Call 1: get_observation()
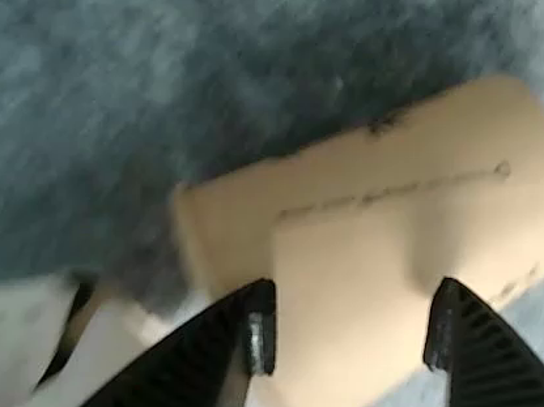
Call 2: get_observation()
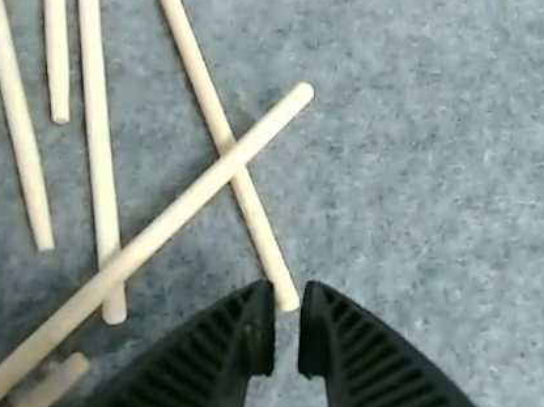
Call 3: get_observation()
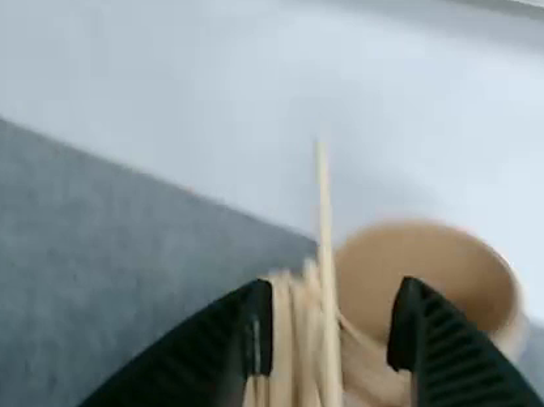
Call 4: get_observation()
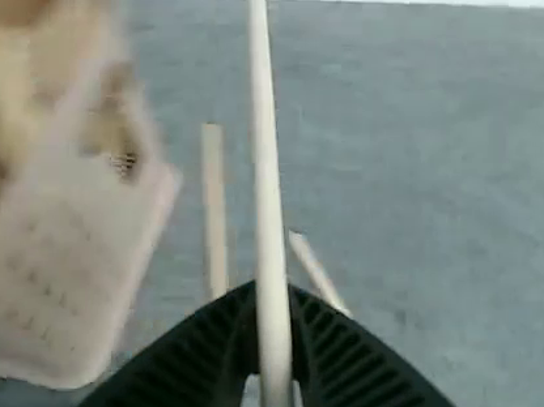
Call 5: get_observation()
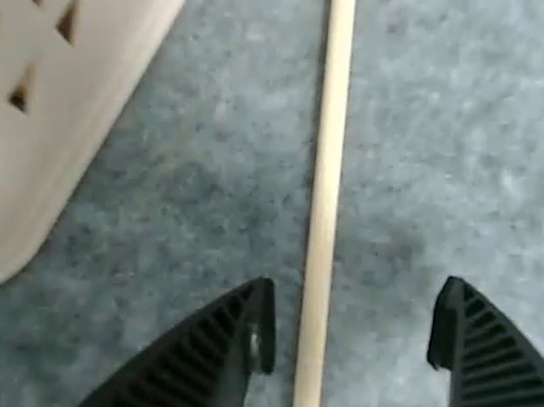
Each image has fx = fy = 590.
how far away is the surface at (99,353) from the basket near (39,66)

2.3 in

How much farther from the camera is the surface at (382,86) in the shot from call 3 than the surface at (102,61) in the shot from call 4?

5.3 in

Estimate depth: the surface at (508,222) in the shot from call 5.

5.1 in

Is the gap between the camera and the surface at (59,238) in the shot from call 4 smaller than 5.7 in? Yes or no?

no

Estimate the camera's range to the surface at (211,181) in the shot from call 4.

14.7 in

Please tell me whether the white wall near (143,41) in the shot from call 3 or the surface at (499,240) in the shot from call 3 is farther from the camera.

the white wall near (143,41) in the shot from call 3

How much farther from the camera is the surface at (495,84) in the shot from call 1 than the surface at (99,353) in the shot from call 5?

0.9 in

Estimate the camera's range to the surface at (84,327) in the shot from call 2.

5.8 in

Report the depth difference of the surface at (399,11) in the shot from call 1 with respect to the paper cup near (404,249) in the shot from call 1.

0.9 in

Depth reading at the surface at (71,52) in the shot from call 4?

9.1 in

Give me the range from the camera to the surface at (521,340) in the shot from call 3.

16.5 in

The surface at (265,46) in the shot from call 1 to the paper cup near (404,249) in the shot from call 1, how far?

2.7 in

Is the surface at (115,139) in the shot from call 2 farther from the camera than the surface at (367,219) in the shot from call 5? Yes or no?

yes

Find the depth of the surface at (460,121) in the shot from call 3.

14.7 in

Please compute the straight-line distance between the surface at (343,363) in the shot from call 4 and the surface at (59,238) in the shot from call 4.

7.4 in

